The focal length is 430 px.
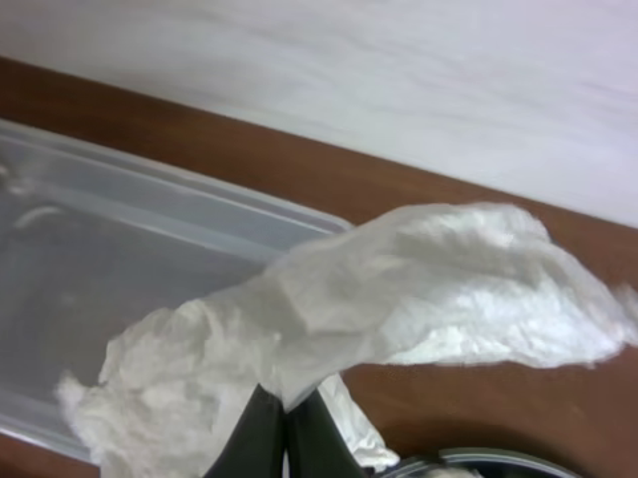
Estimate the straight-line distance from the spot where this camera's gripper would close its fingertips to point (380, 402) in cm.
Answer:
28.5

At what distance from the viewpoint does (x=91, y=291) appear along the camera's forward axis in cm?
35.6

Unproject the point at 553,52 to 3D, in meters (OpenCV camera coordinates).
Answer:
(0.164, -0.131, 0.312)

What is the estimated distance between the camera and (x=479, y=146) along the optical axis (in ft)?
1.352

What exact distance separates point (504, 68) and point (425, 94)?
63 mm

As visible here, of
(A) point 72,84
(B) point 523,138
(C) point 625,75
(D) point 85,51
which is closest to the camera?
(C) point 625,75

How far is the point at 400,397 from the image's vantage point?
1.179 feet

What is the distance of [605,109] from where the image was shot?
34.4 centimetres

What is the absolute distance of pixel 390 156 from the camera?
1.484ft

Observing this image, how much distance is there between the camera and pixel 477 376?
0.374m

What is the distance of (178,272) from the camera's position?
371mm

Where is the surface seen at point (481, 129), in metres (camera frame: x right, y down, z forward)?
(0.143, -0.097, 0.391)

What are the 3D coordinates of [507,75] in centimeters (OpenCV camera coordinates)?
(14.2, -12.5, 33.6)

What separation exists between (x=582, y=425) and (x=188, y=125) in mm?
455

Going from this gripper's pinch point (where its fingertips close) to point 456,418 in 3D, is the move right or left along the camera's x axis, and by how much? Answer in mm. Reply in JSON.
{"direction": "right", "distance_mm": 119}

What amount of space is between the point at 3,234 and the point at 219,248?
7.69 inches

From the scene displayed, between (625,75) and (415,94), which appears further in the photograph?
(415,94)

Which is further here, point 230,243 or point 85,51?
point 85,51

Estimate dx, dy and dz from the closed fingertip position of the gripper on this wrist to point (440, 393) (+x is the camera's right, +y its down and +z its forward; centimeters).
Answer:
(10.8, 9.5, 26.9)

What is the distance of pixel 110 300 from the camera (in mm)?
354

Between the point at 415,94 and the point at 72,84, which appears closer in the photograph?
the point at 415,94

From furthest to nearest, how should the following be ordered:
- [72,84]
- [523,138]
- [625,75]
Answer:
[72,84]
[523,138]
[625,75]

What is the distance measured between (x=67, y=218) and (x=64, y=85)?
0.167 meters

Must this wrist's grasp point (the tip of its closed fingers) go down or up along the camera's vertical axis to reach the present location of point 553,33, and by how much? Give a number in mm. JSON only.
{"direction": "up", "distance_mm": 173}

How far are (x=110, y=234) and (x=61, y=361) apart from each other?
11.5cm

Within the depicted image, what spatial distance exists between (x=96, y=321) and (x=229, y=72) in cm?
25.2

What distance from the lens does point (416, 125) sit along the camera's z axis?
0.406 m
